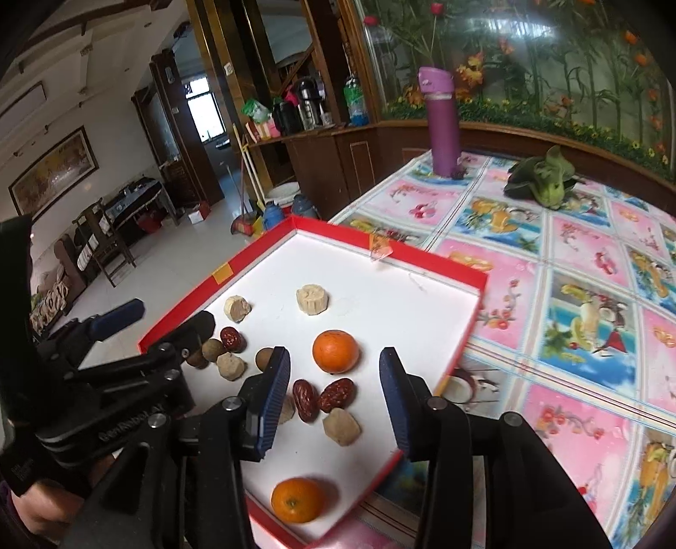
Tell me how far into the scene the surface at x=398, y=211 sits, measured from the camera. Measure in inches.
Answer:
Roughly 14.7 in.
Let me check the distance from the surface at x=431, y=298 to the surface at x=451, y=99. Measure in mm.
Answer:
Roughly 369 mm.
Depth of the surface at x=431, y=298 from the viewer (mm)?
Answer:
Roughly 229 mm.
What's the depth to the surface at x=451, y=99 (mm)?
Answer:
Roughly 352 mm.
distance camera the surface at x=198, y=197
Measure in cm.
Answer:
Roughly 316.0 cm.
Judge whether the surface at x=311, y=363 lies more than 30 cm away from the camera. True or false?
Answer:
False.
